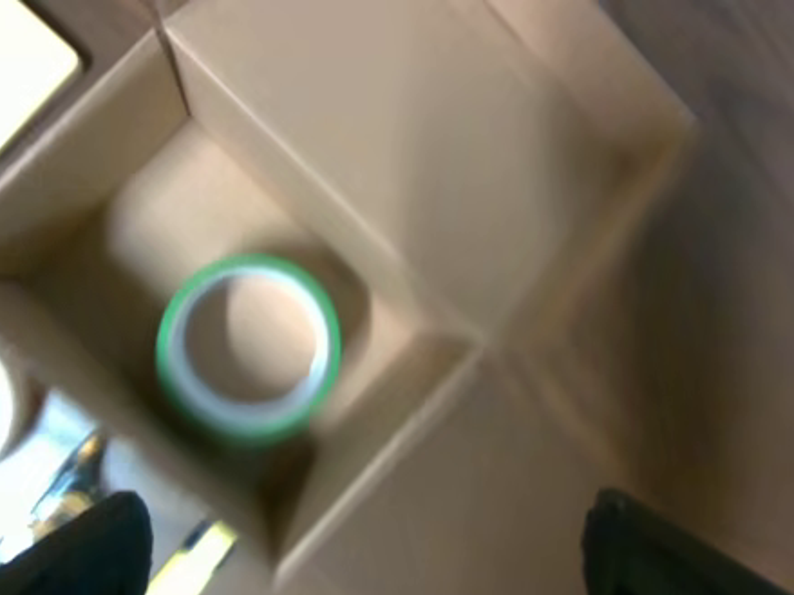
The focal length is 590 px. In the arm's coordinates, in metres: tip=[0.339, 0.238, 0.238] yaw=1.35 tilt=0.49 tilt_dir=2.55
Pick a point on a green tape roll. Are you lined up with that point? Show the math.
Green tape roll: at (255, 424)
Where the gripper would land: (283, 394)
Offset right in the picture: about -0.015 m
Offset up in the picture: about -0.015 m
Picture right, in the arm's axes = (cos(yaw), sin(yaw)) = (cos(1.35), sin(1.35)) = (0.219, 0.976)
Picture up, in the arm's axes = (-sin(yaw), cos(yaw)) = (-0.976, 0.219)
Move = offset right * picture right + offset up * picture up = -0.015 * (0.219, 0.976) + (-0.015) * (-0.976, 0.219) = (0.011, -0.018) m
New position = tip + move = (0.339, 0.238) + (0.011, -0.018) = (0.350, 0.220) m
Length of the move = sqrt(0.011^2 + (-0.018)^2) = 0.021 m
Lined up (within 0.02 m)? 0.021 >= 0.02, so no
